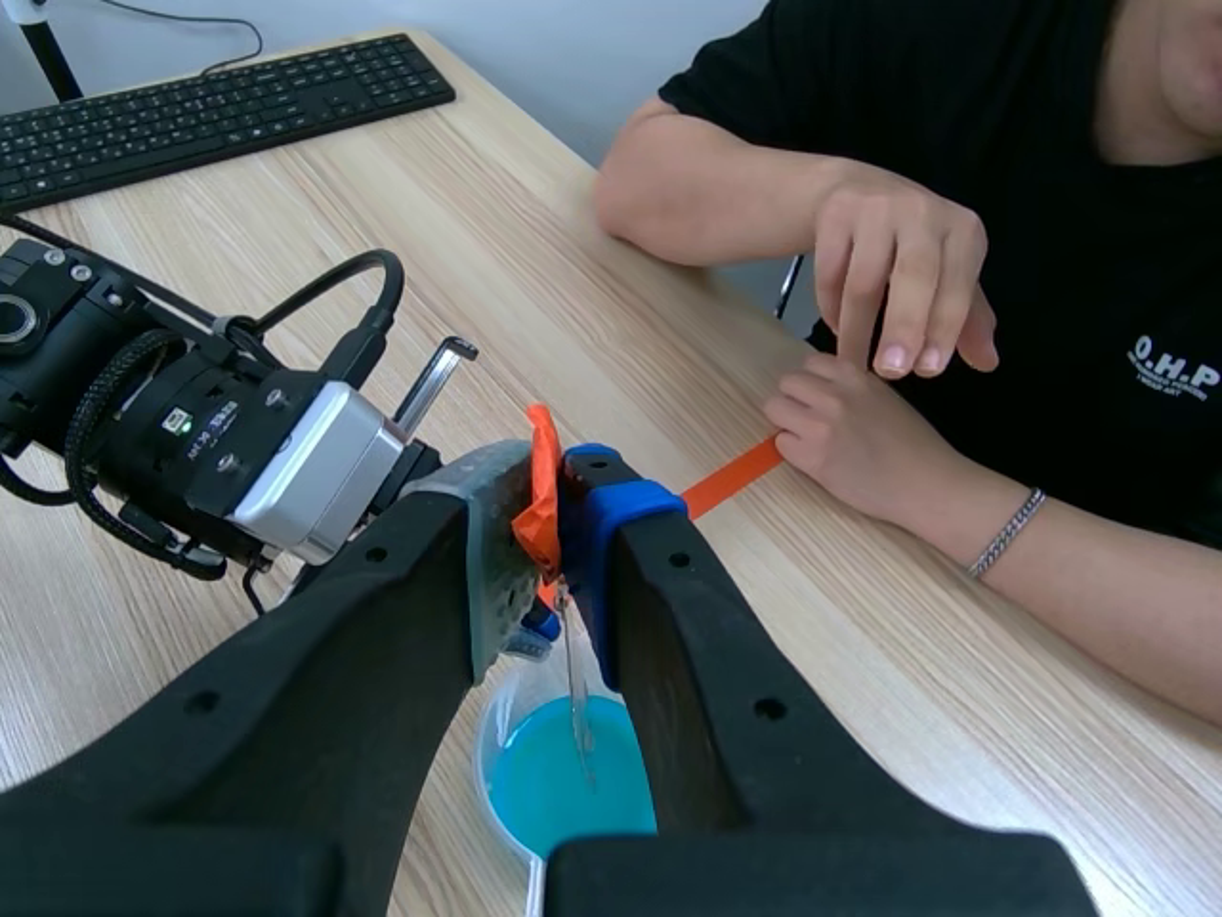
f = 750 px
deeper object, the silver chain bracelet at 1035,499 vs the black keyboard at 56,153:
The black keyboard
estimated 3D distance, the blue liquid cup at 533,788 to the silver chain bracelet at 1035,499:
32.1 cm
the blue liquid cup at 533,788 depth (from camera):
35.1 cm
